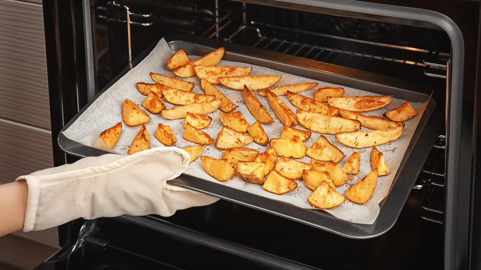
The longest visible dimension of the golden brown potato located at (360,102) is 8.7 cm.
Along its longest axis, the potato wedge located at (369,137) measures 8.3 cm.
The true width of the potato wedge located at (369,137) is 2.1 cm.
The physical width of the golden brown potato located at (360,102) comes out to 2.0 cm.
